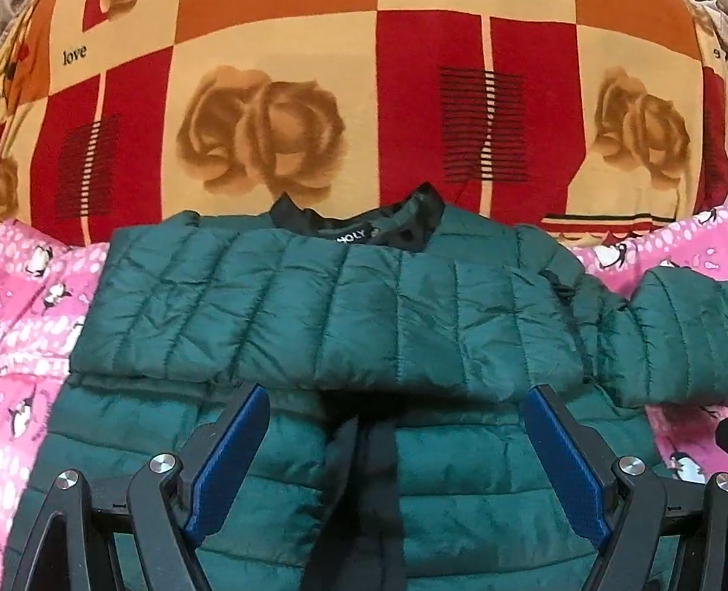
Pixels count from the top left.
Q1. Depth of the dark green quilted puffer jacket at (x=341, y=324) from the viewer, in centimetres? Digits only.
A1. 24.2

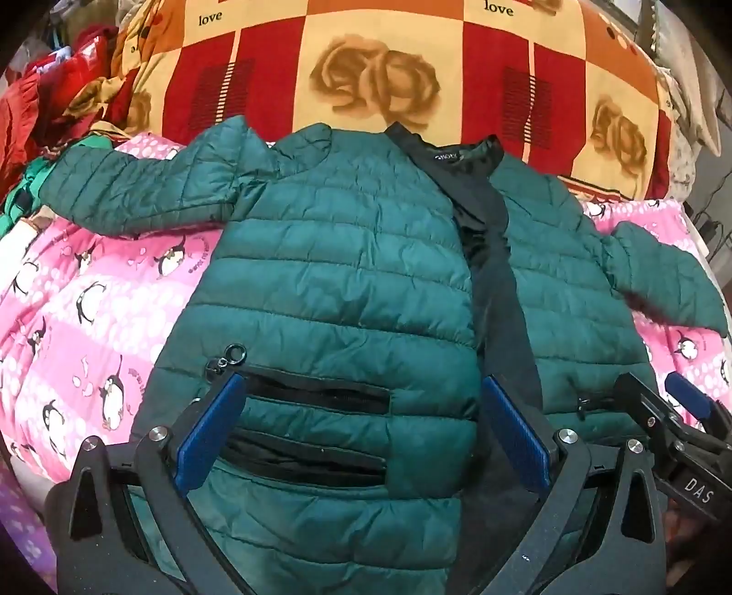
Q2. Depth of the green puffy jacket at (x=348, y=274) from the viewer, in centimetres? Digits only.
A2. 20.0

